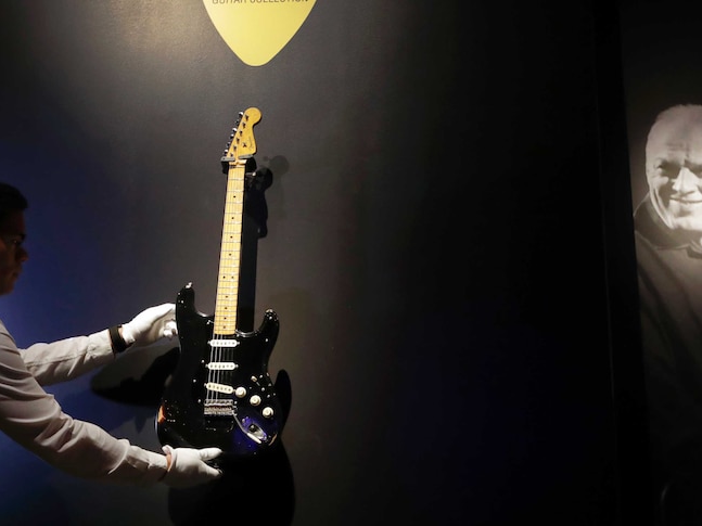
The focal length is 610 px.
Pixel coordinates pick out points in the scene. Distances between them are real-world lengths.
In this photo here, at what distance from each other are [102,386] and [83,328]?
21 cm

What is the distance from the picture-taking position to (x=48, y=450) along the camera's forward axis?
1401mm

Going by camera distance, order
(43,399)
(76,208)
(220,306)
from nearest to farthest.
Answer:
1. (43,399)
2. (220,306)
3. (76,208)

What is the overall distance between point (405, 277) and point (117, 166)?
1067mm

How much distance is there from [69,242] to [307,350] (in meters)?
0.91

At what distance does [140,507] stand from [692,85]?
2.30 meters

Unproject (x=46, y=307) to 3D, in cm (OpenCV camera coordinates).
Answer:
(-102, 15, 199)

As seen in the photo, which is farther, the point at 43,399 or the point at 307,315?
the point at 307,315

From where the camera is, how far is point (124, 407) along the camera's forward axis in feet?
6.22

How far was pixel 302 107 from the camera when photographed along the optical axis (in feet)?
6.74

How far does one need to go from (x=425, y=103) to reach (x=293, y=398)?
3.46 feet

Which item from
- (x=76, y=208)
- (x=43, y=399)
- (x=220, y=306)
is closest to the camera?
(x=43, y=399)

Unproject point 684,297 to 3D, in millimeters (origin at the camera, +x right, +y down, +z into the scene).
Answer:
(1066, 112, 1991)

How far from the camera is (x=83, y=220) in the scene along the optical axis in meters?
2.05

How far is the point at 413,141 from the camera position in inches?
79.2

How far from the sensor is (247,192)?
6.55ft

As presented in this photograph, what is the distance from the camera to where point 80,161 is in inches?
82.6

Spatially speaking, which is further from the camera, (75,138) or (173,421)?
(75,138)

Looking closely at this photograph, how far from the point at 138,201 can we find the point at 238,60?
23.9 inches

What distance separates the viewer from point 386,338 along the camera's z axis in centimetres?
188

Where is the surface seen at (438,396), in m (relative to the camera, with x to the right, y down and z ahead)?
(0.26, 0.40, 1.83)

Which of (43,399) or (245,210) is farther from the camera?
(245,210)

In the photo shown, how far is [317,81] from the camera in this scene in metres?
2.07
